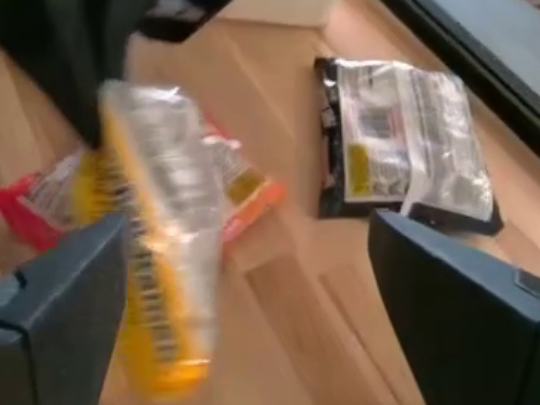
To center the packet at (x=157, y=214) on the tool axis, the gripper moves 2.8 cm to the left and 2.5 cm down.
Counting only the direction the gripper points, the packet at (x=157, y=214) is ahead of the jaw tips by 5.4 cm.
